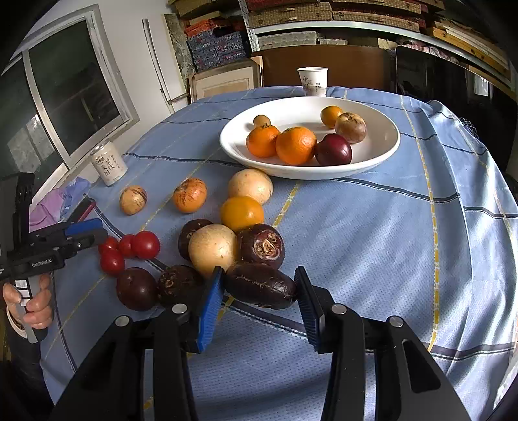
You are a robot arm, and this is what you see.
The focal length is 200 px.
the paper cup at [312, 81] vs the white bowl at [308, 173] farther: The paper cup
the dark purple oblong fruit at [261, 288] compared to the white drink can at [108, 164], nearer: The dark purple oblong fruit
measured distance the paper cup at [312, 81] to the white bowl at [308, 173]: 0.348m
breadth of the dark purple oblong fruit at [261, 288]: 0.022m
